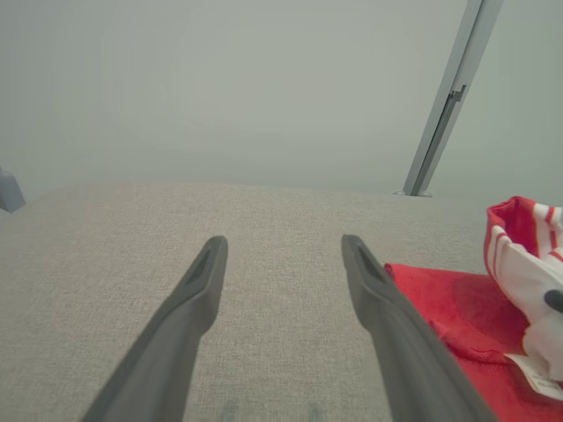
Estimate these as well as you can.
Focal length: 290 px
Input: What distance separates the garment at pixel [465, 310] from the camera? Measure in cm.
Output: roughly 21.5cm
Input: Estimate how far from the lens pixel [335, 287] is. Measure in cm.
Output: roughly 24.1cm
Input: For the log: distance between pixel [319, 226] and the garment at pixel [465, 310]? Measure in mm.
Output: roughly 162mm
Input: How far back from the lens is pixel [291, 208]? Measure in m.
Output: roughly 0.360m
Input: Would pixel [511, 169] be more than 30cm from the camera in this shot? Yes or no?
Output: yes
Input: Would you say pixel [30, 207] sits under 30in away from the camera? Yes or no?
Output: yes
